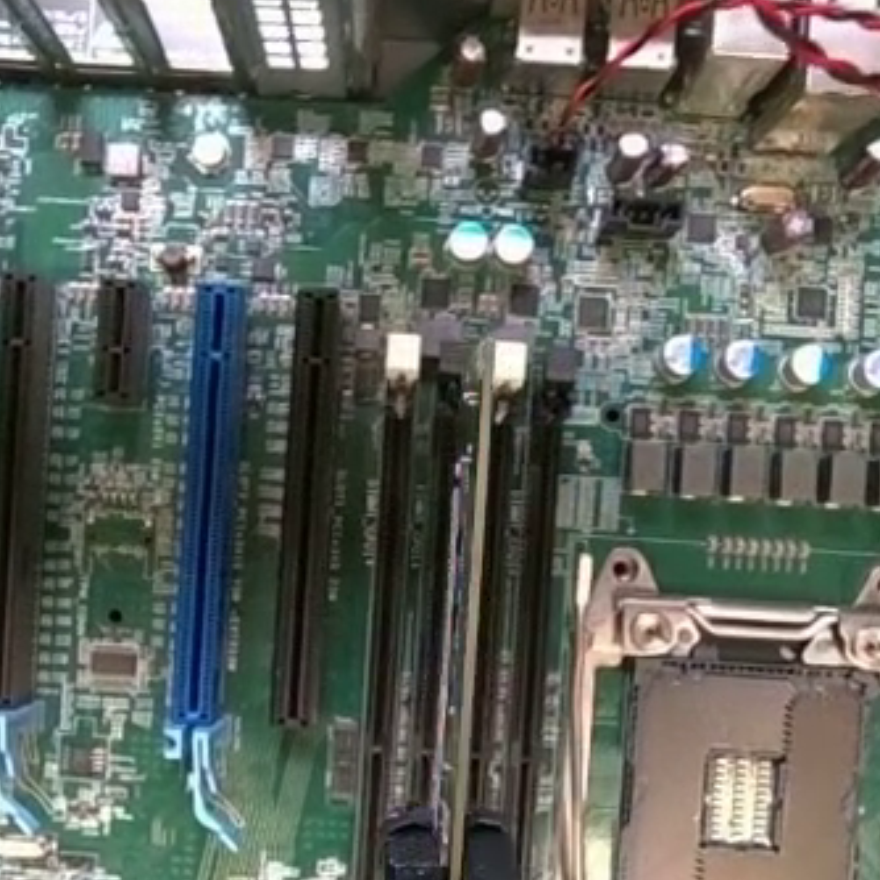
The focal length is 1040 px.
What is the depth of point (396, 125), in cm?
21.7
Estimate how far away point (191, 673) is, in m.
0.213
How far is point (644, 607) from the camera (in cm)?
21.3
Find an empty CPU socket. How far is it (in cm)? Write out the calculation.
Pixel: (757, 760)
Opposite edges: (630, 789), (855, 809)
Span in the image = sqrt((855 - 630)**2 + (809 - 789)**2) = 226 px
Real span ~ 4.8 cm
Distance from the camera = focal length * real span / span in the image = 1040 * 4.8 / 226 = 22.1 cm
